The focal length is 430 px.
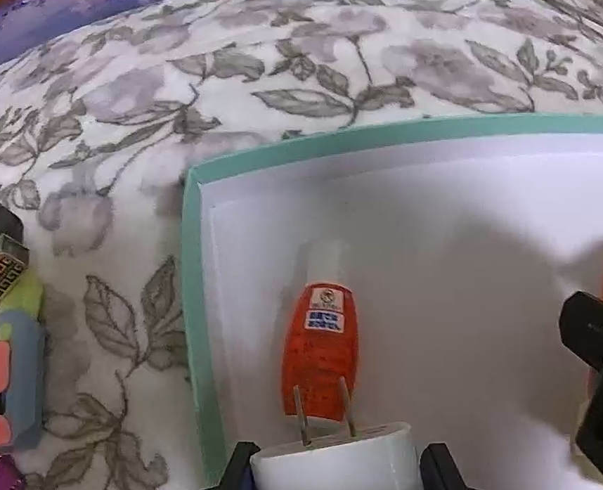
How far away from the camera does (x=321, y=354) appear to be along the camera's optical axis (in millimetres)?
151

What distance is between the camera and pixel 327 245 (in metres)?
0.18

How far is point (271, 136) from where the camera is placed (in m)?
0.23

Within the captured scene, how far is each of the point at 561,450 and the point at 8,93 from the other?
0.50 meters

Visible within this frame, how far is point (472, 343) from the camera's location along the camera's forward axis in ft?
0.54

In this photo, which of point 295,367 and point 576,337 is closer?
point 576,337

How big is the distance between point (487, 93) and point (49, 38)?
42.5cm

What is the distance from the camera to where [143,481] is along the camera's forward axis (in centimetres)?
15.2

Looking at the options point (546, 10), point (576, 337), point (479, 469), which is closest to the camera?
point (576, 337)

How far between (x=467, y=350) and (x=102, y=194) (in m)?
0.21

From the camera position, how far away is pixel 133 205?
22.6cm

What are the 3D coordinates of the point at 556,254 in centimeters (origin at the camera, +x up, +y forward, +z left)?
(0.1, 18.4, -12.3)

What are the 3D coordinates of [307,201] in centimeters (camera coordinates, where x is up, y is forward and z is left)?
(2.1, 21.0, -0.3)

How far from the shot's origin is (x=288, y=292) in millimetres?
186

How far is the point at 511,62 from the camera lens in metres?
0.27

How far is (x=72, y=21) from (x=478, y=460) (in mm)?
503

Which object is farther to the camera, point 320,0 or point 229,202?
point 320,0

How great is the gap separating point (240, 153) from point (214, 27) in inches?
7.44

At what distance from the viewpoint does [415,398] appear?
157mm

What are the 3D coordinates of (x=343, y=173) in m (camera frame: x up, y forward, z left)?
(0.036, 0.213, -0.020)

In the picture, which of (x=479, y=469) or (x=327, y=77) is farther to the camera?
(x=327, y=77)

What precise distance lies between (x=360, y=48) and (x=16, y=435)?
302mm

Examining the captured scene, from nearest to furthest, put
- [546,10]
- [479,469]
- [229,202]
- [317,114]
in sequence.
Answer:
[479,469]
[229,202]
[317,114]
[546,10]
